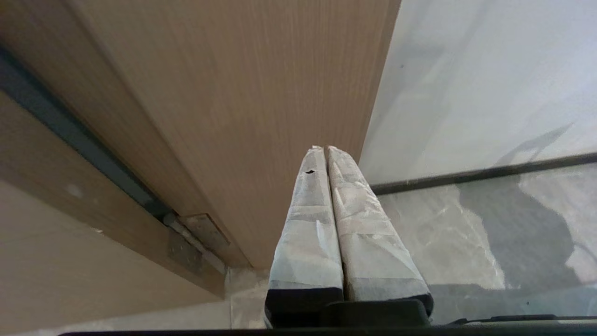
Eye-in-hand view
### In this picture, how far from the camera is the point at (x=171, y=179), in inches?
13.6

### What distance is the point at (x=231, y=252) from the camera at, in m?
0.614

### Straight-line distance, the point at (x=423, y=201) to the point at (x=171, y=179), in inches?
26.1

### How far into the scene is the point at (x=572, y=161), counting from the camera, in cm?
83.7

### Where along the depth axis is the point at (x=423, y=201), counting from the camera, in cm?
80.3

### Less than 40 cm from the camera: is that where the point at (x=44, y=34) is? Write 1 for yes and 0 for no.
1

